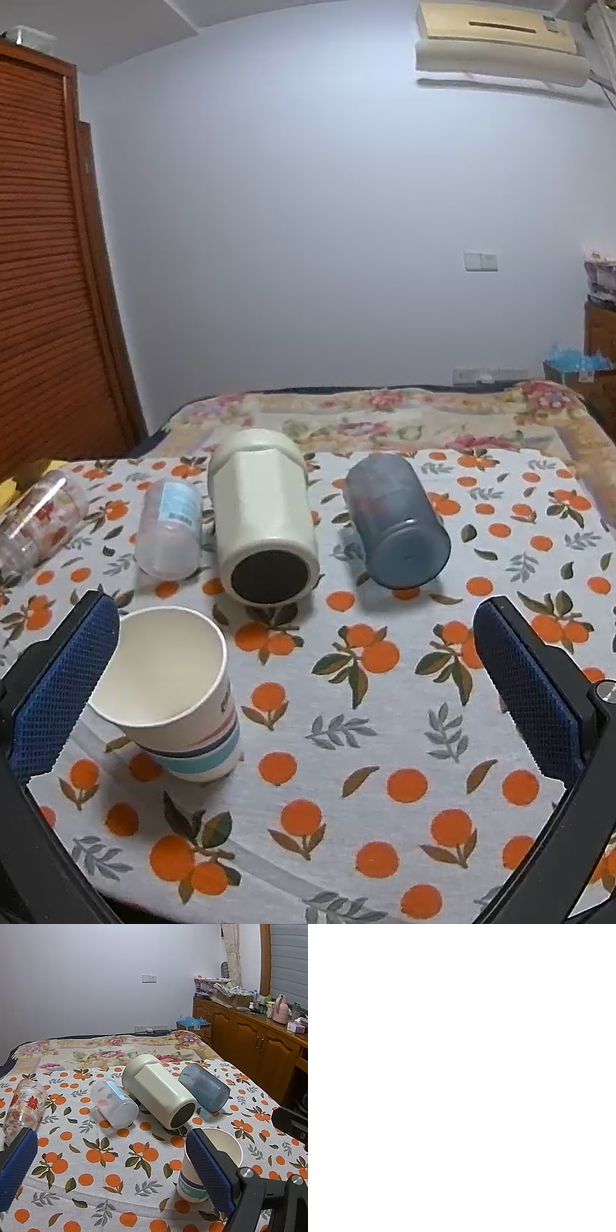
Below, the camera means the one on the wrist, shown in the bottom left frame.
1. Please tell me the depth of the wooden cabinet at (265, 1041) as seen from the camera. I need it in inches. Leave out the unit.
57.4
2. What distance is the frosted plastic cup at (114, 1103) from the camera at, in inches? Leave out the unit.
12.4
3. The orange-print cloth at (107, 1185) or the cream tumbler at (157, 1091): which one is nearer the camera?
orange-print cloth
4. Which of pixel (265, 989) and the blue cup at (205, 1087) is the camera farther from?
pixel (265, 989)
